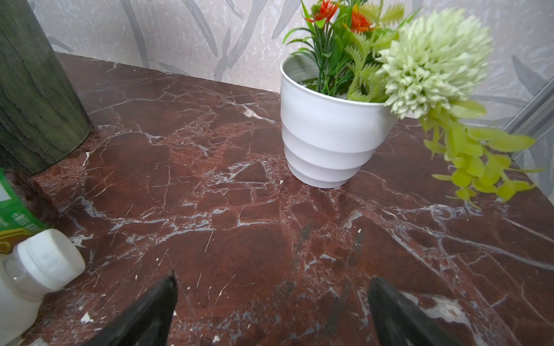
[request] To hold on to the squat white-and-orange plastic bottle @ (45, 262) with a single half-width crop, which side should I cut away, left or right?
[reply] right
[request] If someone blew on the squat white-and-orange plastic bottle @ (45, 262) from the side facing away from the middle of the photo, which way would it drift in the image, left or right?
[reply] right
